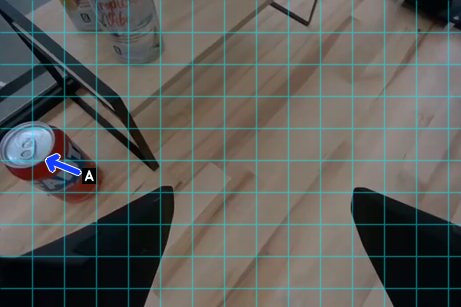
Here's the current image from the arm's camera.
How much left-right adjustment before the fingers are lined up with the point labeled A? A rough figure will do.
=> 207 millimetres to the left
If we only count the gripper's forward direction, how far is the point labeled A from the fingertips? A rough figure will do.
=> Approximately 173 millimetres
